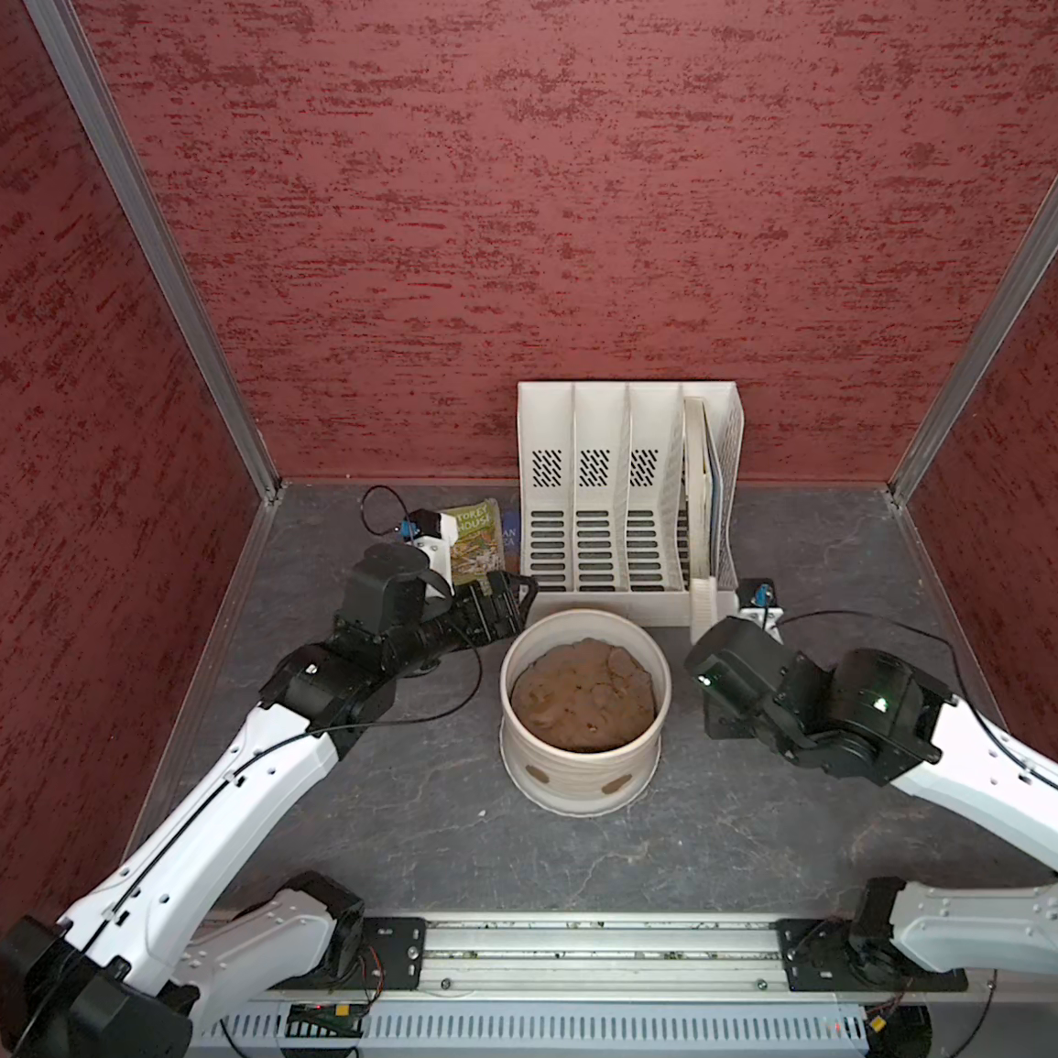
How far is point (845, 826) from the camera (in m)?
0.853
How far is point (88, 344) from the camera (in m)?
0.796
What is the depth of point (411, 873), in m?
0.814
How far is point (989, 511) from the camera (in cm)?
103.2
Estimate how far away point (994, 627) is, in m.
1.025
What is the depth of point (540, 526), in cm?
117.2
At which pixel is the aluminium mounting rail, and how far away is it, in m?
(486, 962), 0.762 m
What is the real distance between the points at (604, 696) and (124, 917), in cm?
54.4
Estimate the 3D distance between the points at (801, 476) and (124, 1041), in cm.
121.4
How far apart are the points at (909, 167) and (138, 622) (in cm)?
116.5
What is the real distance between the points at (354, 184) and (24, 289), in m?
0.392
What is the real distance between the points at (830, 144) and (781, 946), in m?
0.958
